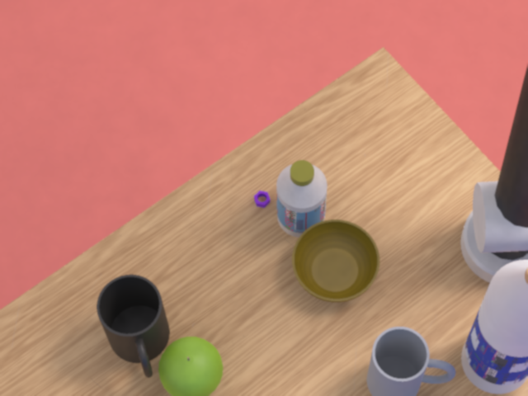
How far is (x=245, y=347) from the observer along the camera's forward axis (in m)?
1.59

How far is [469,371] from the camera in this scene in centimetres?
155.5

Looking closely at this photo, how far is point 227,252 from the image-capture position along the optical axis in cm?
164.8

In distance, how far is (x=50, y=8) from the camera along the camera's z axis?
8.853ft

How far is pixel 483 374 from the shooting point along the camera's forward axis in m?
1.52

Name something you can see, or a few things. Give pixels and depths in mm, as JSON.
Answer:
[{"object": "bowl", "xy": [336, 261], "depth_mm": 1636}, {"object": "mug", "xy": [403, 362], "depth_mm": 1578}]

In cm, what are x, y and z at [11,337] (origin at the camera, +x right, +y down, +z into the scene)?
(-32.3, 17.8, 160.5)

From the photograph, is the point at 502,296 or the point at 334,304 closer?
the point at 502,296

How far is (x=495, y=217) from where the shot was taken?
1.51 m

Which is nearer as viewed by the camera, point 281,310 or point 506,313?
point 506,313

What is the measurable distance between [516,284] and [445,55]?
53.78 inches

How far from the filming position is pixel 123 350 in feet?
5.07

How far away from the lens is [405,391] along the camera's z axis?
1.50 metres

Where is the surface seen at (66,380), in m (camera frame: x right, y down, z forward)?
(-0.249, 0.231, 1.580)

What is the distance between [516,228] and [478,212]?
0.06 metres

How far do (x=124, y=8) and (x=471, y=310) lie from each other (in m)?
1.34

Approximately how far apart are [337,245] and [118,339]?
322mm

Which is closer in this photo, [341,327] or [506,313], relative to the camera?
[506,313]
